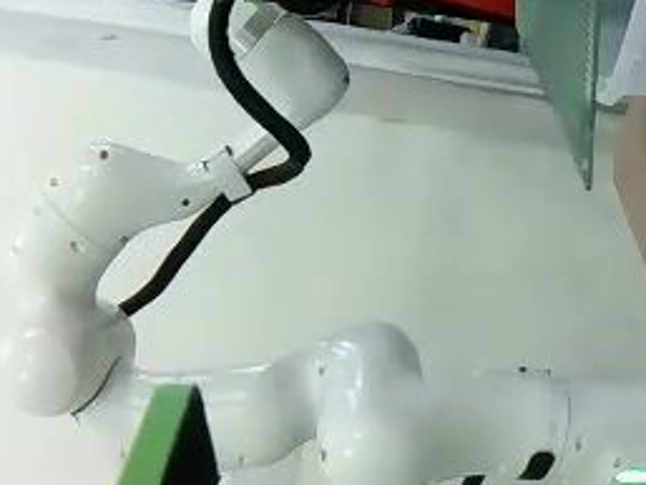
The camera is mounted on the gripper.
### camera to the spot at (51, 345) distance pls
875 mm

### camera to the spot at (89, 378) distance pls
893 mm

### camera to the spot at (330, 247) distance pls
2055 mm

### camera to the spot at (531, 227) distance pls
1972 mm

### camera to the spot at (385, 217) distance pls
1997 mm

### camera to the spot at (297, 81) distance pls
858 mm

